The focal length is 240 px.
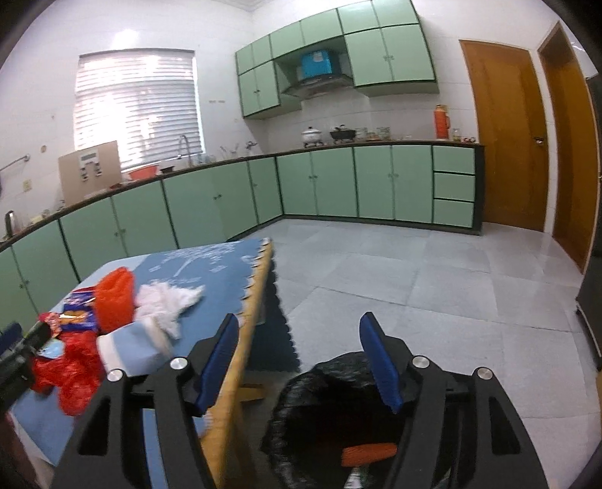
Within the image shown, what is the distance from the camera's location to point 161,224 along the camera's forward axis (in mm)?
1605

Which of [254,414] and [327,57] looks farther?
[327,57]

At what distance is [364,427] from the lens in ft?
1.231

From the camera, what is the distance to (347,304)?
1100mm

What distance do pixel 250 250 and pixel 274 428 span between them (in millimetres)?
351

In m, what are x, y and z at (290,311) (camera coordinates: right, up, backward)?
(-0.050, -0.325, -1.109)

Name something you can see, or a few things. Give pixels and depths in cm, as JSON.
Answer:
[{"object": "scrap", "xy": [370, 452], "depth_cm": 31.6}, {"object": "black-lined bin", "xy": [322, 420], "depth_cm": 36.5}]

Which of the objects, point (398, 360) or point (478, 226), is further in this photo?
point (478, 226)

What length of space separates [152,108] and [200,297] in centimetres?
249.5

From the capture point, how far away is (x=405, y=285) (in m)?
1.180

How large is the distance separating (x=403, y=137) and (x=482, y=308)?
2.004 metres

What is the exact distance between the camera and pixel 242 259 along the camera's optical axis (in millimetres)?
444

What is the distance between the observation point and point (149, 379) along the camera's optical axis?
6.3 cm

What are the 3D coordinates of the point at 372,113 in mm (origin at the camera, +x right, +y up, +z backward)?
(806, 1486, -2280)

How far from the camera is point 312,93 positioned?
2.461m

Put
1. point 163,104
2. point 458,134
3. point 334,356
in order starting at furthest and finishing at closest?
point 163,104 > point 458,134 > point 334,356

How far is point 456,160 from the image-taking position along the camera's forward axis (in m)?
1.552

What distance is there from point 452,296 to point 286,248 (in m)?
1.292
